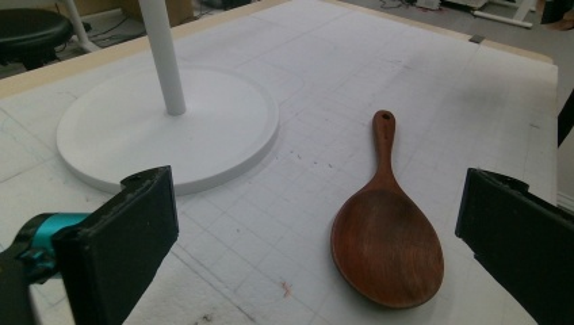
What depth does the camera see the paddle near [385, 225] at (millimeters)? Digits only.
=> 211
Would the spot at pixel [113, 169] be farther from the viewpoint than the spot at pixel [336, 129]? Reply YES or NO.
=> NO
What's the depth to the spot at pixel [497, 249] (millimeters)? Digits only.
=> 79
